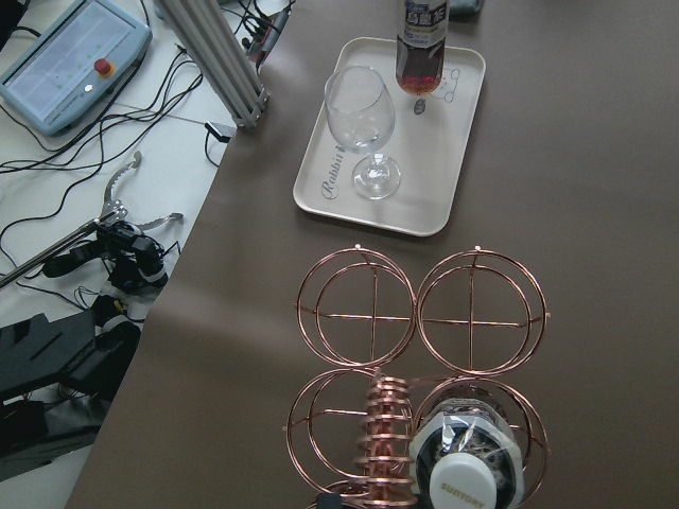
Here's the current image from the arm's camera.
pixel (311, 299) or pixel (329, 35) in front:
pixel (311, 299)
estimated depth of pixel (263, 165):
75.2 centimetres
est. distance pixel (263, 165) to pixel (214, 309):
23.0 centimetres
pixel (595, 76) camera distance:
72.1 centimetres
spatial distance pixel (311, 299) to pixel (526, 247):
29.0 centimetres
